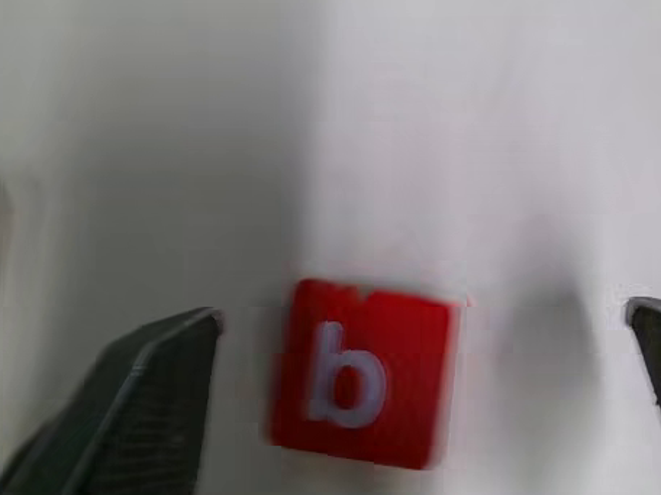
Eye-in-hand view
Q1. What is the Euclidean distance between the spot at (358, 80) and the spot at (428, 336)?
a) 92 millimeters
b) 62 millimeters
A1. b

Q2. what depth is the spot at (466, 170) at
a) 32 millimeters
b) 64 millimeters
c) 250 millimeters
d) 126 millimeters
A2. d

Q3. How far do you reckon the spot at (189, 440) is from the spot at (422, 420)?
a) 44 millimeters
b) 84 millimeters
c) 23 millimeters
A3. a

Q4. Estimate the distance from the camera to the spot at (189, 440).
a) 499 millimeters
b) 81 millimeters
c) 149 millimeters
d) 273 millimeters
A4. b

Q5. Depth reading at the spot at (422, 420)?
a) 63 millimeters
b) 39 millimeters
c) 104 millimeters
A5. c

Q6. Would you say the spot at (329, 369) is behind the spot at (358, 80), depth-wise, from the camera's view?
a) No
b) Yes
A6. a

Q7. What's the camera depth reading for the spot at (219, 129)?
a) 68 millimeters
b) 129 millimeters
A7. b

